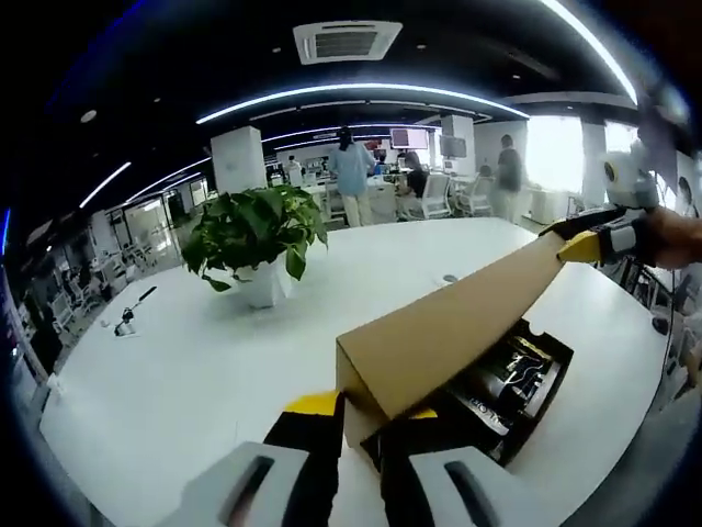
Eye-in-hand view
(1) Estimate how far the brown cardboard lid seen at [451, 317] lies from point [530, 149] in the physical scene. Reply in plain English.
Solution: The brown cardboard lid seen at [451, 317] lies at a distance from point [530, 149] of about 546 centimeters.
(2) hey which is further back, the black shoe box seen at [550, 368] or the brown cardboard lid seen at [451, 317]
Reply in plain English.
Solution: Between the brown cardboard lid seen at [451, 317] and the black shoe box seen at [550, 368], the one that lies farther from the camera is the black shoe box.
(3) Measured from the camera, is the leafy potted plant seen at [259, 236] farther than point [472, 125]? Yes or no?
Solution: no
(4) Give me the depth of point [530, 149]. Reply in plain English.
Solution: In camera coordinates, point [530, 149] has a depth of 322 centimeters.
